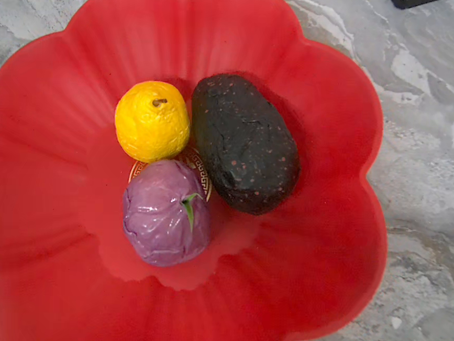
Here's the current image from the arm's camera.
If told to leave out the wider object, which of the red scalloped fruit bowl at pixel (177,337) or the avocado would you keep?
the avocado
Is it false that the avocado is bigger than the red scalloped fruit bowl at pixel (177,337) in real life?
yes
